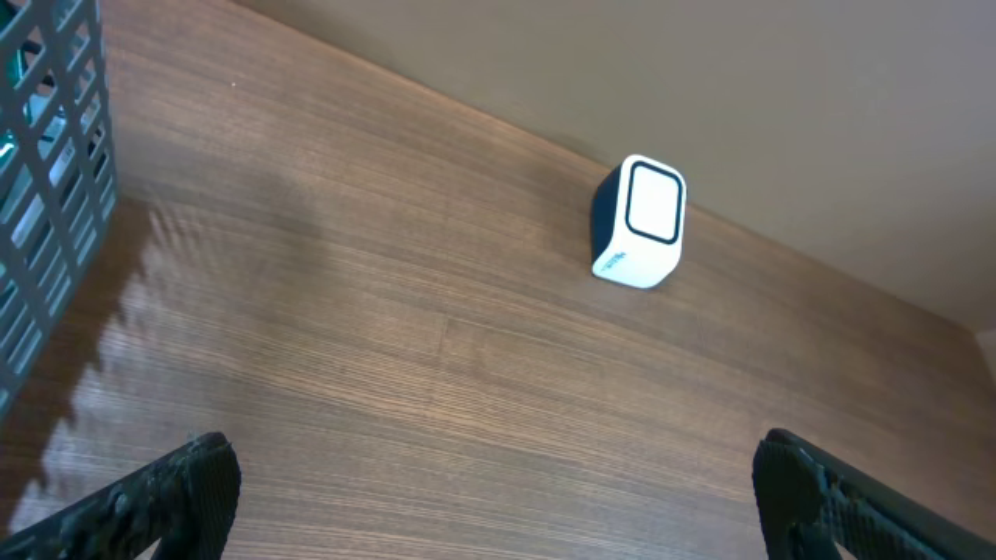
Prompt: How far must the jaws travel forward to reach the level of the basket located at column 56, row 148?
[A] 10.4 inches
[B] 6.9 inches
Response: B

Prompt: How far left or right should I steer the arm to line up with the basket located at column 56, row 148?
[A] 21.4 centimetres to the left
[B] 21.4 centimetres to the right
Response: A

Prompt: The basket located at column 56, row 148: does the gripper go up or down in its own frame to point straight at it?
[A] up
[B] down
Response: A

